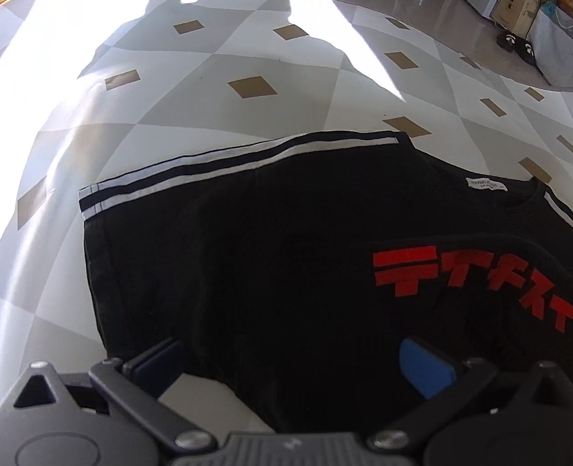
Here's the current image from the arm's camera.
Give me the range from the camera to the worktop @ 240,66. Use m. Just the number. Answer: 0.365
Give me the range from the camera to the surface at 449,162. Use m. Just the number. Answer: 0.285
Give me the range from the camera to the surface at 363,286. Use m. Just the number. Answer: 0.195
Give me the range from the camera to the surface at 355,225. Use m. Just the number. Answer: 0.215
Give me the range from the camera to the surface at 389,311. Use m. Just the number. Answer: 0.188
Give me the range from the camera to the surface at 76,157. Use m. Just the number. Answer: 0.259
